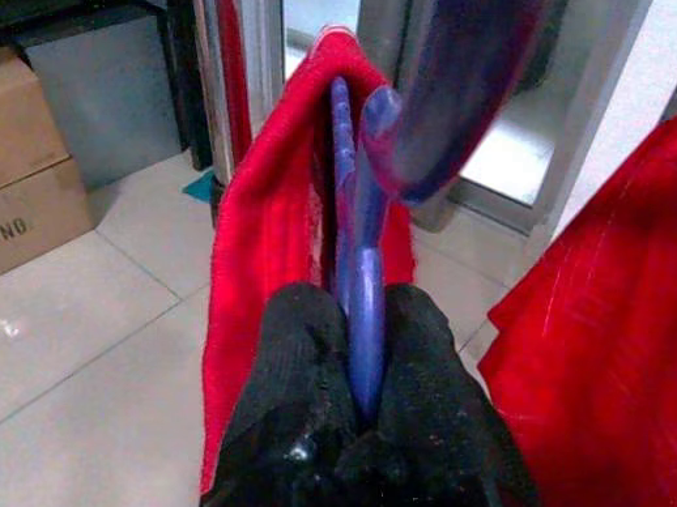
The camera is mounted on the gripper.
[INFO] camera-to-spot at pixel x=271, y=343 distance: 7.3 cm
[INFO] camera range to the spot at pixel x=452, y=395: 6.5 cm
[INFO] depth reading for the spot at pixel x=239, y=450: 6.0 cm
[INFO] farther object (the spot at pixel x=331, y=98 | the spot at pixel x=380, y=417): the spot at pixel x=331, y=98
[INFO] viewer distance to the spot at pixel x=12, y=84: 100.2 cm
[INFO] dist the spot at pixel x=380, y=417 to the spot at pixel x=271, y=343: 1.8 cm
